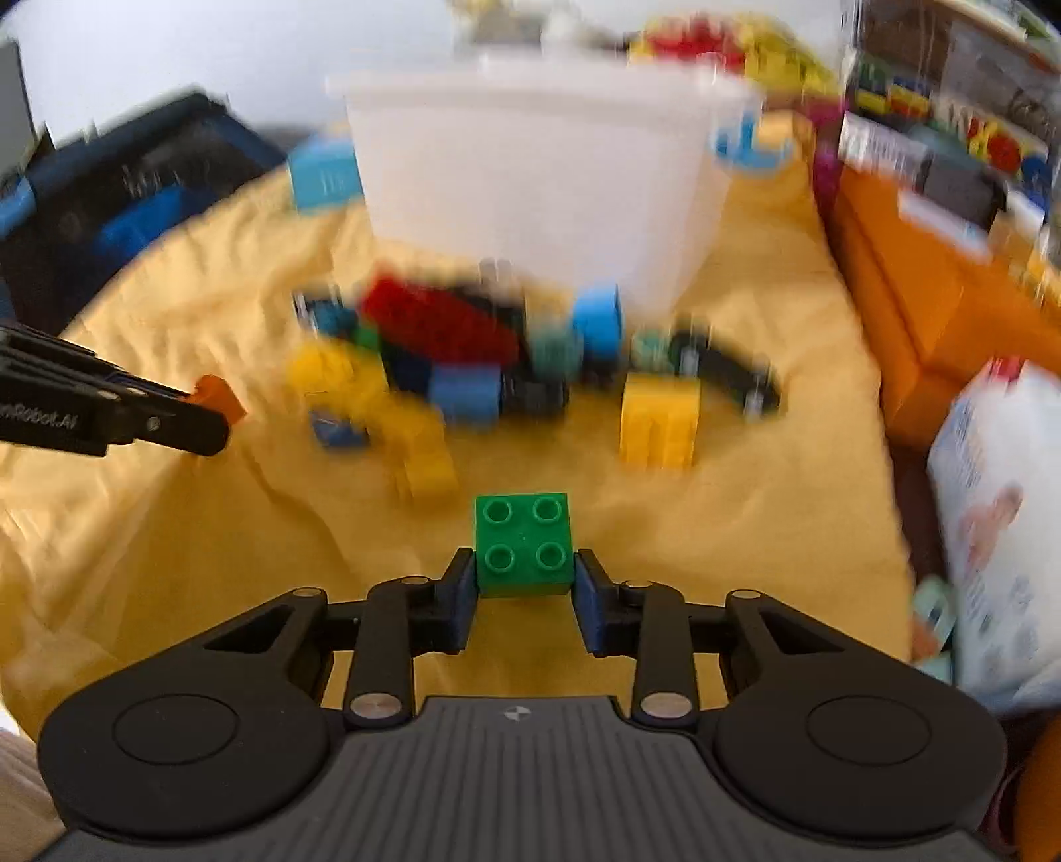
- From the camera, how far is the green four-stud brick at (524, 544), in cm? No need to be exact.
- 13 centimetres
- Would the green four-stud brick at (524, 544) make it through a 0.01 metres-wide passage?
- no
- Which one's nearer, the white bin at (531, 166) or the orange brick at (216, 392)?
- the orange brick
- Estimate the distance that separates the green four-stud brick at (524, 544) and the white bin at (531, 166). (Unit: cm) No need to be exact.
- 21 centimetres
